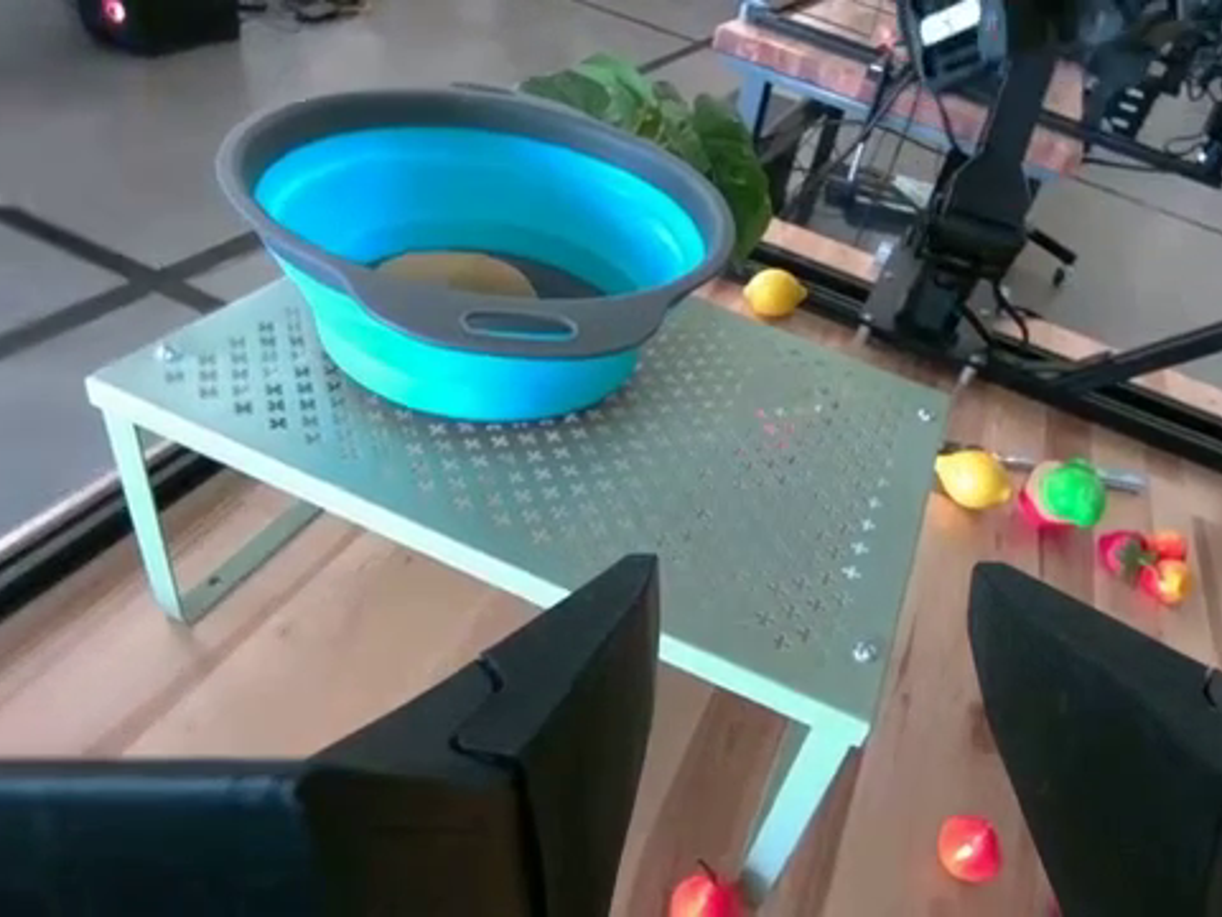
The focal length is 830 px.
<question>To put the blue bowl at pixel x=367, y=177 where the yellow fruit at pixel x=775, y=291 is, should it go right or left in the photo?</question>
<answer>Right</answer>
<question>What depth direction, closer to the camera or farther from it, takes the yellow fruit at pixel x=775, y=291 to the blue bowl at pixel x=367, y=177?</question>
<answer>Closer</answer>
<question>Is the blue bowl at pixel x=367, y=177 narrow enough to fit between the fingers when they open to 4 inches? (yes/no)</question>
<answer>No</answer>
